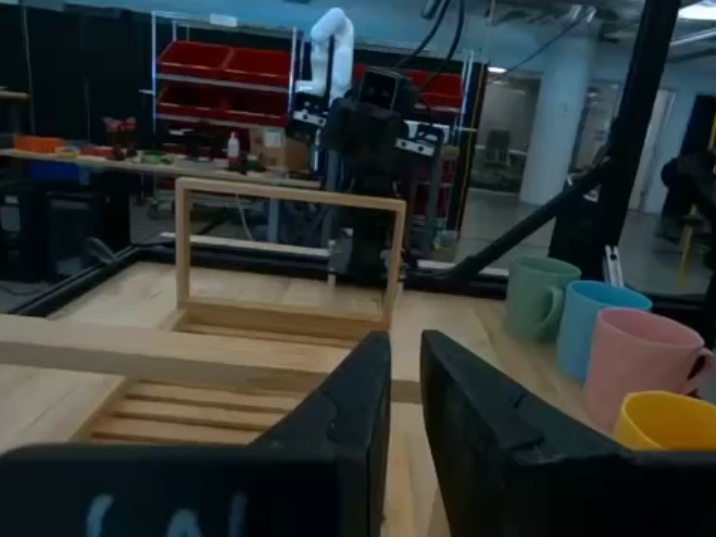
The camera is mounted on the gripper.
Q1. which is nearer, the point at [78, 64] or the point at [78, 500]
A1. The point at [78, 500]

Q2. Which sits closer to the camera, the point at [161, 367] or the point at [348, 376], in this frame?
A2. The point at [348, 376]

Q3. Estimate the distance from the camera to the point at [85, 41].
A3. 3682 mm

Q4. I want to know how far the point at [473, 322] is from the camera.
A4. 667 mm

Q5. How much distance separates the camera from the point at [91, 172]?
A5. 3084 mm

